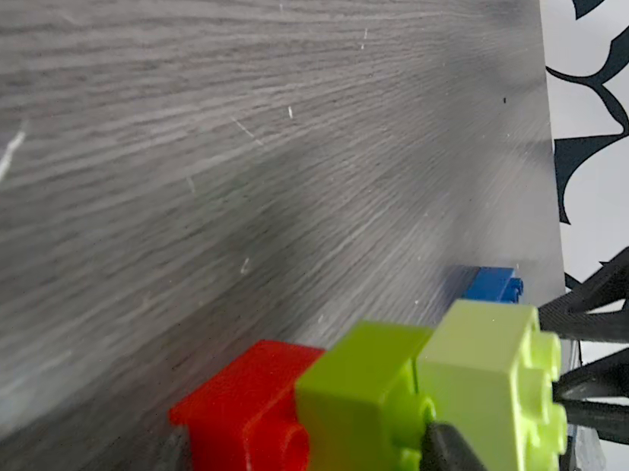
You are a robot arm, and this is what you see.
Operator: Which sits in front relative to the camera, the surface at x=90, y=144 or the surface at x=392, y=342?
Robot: the surface at x=90, y=144
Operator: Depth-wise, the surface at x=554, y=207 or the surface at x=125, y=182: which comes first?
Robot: the surface at x=125, y=182
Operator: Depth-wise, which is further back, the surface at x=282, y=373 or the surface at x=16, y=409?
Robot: the surface at x=282, y=373
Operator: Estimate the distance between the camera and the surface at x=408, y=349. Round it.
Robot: 10cm
